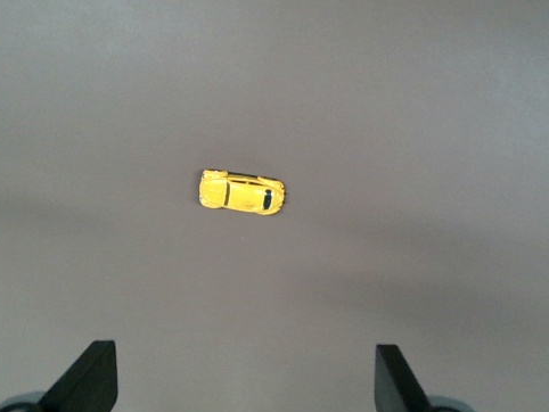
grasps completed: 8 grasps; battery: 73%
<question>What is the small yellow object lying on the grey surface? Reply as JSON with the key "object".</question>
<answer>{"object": "toy car"}</answer>
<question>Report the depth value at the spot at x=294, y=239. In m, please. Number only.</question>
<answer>0.587</answer>
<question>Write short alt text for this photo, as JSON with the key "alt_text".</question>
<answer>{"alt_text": "A yellow toy car on a plain grey surface, with two black gripper fingers at the bottom edge."}</answer>
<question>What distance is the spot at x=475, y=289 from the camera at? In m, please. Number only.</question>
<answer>0.597</answer>
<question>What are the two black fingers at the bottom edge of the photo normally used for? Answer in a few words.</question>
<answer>Gripping and picking up objects</answer>
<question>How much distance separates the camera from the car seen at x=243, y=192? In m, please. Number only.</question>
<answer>0.540</answer>
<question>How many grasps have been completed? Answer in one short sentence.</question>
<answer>8 grasps have been completed.</answer>
